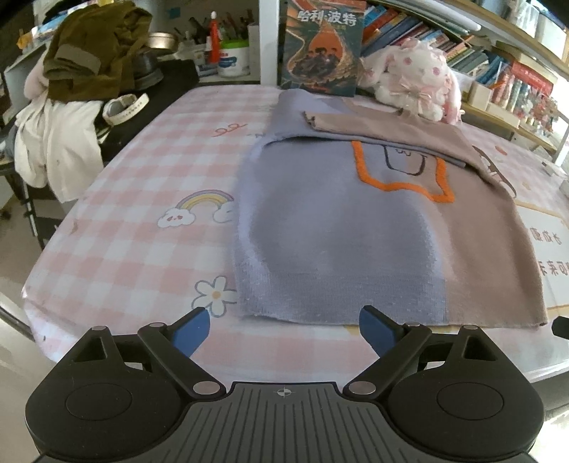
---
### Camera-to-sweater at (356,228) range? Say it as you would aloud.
Nine inches.

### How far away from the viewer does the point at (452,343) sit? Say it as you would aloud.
Three inches.

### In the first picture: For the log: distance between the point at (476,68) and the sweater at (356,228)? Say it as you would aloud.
Twenty-seven inches.

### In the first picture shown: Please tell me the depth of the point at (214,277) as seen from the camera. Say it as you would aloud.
Nine inches.

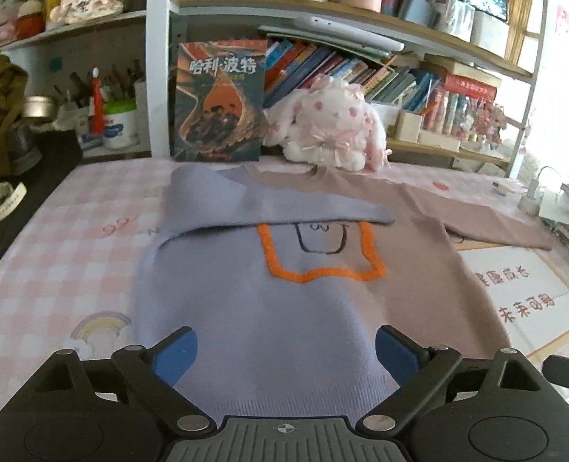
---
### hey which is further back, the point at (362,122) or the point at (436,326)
The point at (362,122).

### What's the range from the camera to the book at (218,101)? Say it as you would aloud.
Twenty-one inches.

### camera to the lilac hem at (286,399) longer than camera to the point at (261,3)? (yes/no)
No.

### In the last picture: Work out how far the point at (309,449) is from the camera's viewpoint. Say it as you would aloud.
Two inches.

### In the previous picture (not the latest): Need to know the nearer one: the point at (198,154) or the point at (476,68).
The point at (198,154).

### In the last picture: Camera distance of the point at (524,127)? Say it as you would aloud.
Twenty-six inches.

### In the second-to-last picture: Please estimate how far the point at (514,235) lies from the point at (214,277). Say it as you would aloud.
Fourteen inches.

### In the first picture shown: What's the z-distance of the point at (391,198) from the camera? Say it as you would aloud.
Eleven inches.

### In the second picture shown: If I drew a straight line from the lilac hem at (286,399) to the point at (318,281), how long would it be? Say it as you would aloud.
Five inches.

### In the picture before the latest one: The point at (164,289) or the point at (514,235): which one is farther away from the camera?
The point at (514,235).

